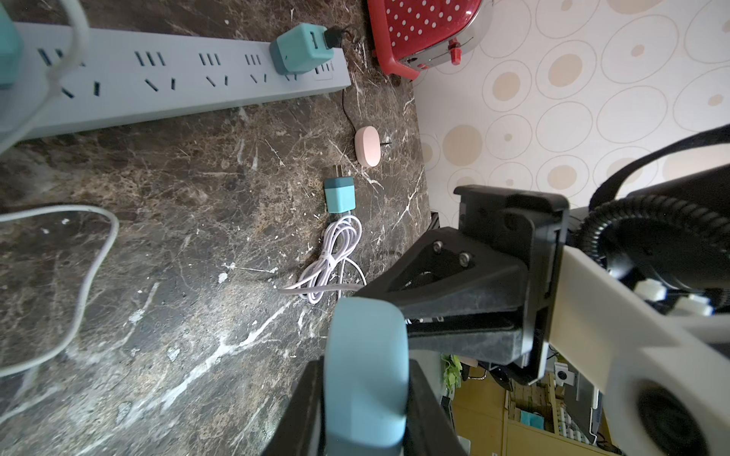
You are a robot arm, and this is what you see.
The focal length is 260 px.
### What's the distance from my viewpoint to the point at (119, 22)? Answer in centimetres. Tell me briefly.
The range from the camera to the point at (119, 22) is 17.5 cm.

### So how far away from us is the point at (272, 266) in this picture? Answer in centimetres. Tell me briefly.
From where the picture was taken, the point at (272, 266) is about 27.9 cm away.

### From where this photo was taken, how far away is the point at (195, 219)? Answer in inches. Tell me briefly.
In camera coordinates, the point at (195, 219) has a depth of 8.4 in.

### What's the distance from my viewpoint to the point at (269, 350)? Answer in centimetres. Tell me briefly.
The distance from the camera to the point at (269, 350) is 27.4 cm.

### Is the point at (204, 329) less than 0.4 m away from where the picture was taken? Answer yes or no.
Yes.

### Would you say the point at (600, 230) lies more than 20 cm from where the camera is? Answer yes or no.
No.

